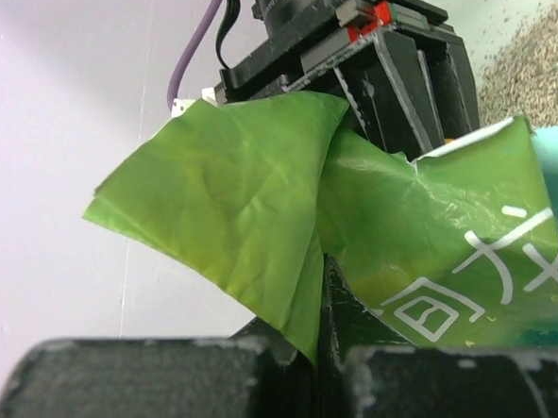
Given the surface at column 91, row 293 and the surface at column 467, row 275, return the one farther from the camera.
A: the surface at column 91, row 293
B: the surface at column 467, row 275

A: the surface at column 91, row 293

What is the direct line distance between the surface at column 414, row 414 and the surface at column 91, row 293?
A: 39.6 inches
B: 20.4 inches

B: 20.4 inches

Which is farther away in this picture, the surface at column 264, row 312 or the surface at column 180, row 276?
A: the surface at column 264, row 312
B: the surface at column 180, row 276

B: the surface at column 180, row 276

